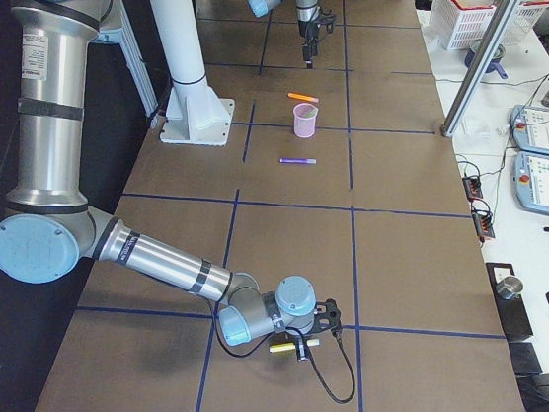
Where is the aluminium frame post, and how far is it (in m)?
(507, 0), 1.028 m
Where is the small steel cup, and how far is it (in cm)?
(509, 287), 108.3 cm
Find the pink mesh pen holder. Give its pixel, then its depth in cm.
(304, 118), 138.7 cm
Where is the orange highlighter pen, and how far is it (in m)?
(311, 99), 1.572 m
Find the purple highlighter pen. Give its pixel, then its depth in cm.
(283, 159), 136.4 cm
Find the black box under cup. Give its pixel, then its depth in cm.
(512, 313), 106.7 cm
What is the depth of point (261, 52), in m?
1.775
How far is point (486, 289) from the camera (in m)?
1.072
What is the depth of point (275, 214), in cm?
122.5
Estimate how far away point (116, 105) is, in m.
1.362
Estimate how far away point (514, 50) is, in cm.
197.1
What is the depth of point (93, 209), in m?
0.719
